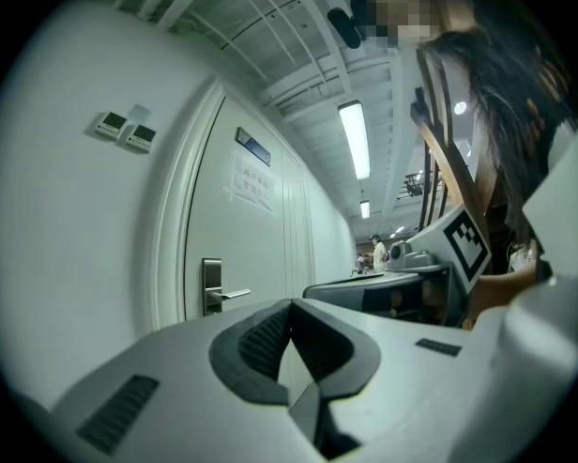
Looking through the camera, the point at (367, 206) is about 2.74 m away.
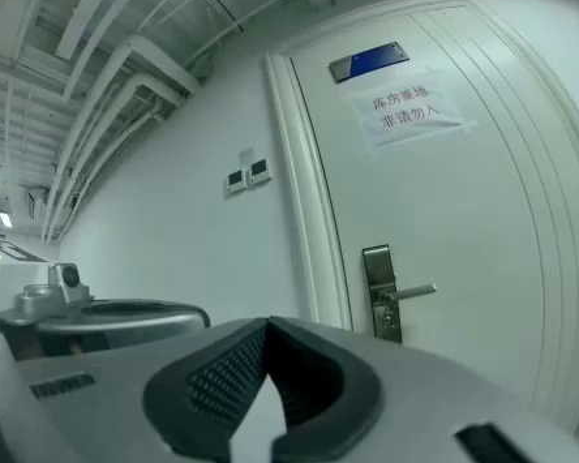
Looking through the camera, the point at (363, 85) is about 0.56 m away.
